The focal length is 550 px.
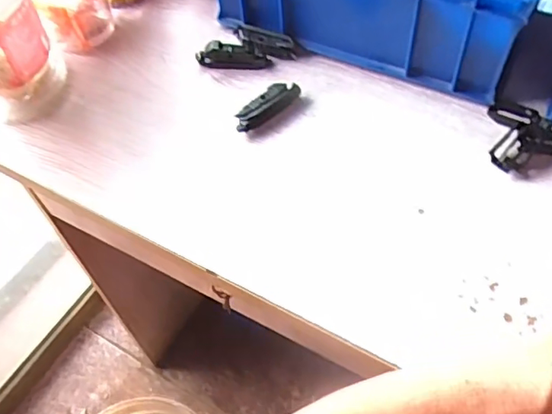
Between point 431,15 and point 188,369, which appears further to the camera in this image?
point 188,369

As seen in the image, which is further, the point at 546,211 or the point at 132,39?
the point at 132,39

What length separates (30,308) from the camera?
52.78 inches

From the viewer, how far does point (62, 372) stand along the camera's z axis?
3.954 feet

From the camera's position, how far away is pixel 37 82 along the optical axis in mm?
566

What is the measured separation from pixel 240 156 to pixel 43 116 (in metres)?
0.214

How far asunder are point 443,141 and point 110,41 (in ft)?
1.286

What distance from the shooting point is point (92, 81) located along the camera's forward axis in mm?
596

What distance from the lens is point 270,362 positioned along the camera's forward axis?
4.063 ft

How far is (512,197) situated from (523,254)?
0.056m

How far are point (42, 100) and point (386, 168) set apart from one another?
0.359 meters

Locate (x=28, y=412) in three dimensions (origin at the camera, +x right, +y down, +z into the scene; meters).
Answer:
(-0.520, 0.431, 1.147)

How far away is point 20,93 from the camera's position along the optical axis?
1.819 ft

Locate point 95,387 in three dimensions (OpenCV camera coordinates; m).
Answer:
(-0.390, 0.391, 1.182)

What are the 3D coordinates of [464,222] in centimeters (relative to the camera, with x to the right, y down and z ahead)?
(16.1, 1.3, 47.1)

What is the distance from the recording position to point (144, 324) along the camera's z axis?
1.019 meters

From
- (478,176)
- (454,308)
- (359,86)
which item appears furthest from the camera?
(359,86)

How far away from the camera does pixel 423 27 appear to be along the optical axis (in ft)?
1.700

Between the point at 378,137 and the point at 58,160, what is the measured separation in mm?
313

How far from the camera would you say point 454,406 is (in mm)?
320

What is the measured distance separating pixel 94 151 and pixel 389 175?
286 millimetres

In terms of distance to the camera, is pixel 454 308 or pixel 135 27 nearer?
pixel 454 308

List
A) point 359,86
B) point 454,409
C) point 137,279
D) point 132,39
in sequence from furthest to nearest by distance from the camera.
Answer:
point 137,279
point 132,39
point 359,86
point 454,409
